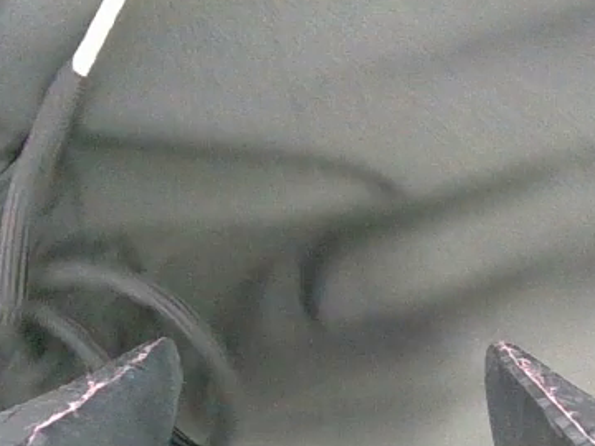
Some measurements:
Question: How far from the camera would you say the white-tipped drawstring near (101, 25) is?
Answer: Approx. 6.9 inches.

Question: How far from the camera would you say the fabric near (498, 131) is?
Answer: Approx. 7.6 inches.

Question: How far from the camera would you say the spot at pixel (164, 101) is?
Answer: Approx. 7.1 inches.

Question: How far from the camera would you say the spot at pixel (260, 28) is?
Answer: Approx. 7.0 inches.

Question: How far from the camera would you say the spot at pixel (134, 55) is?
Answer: Approx. 7.0 inches.

